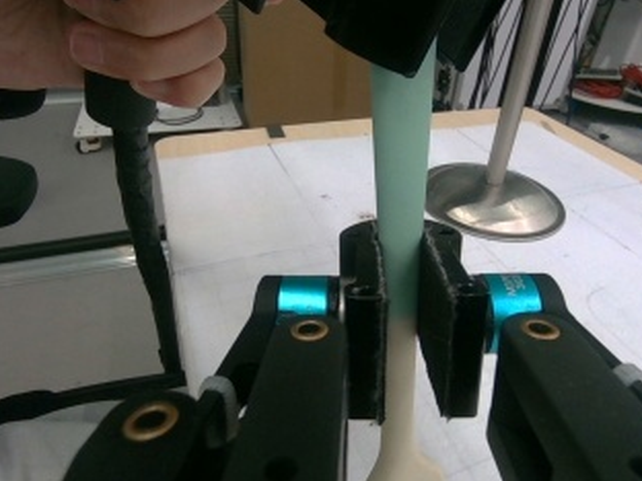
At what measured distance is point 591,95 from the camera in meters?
2.61

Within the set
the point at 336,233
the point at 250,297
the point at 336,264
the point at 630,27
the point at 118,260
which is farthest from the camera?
the point at 630,27

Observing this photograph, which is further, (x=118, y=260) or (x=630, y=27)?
(x=630, y=27)

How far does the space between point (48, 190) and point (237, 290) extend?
5.606ft

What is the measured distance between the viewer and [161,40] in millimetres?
146

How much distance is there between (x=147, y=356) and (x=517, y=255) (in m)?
0.95

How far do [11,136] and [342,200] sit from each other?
2237mm

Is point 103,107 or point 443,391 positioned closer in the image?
point 443,391

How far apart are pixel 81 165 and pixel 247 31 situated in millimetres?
882

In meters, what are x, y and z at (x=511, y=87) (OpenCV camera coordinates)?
(0.164, -0.132, 0.375)

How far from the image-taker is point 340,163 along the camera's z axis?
499mm

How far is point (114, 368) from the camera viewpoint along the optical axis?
3.448 feet

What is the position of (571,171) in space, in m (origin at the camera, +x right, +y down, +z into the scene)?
(0.294, -0.081, 0.506)

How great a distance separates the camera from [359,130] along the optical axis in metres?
0.58

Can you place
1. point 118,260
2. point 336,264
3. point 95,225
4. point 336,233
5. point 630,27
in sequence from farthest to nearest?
point 630,27 → point 95,225 → point 118,260 → point 336,233 → point 336,264

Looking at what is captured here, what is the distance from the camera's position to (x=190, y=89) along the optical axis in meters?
0.16

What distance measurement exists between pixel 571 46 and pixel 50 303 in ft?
8.16

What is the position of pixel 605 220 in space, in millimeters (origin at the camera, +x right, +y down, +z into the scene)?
(278, -19, 416)

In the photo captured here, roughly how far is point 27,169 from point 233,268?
201mm

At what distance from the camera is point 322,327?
0.07m

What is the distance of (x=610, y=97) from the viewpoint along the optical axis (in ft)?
8.49

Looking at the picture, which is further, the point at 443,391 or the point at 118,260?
the point at 118,260

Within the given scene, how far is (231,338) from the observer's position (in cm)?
28.7
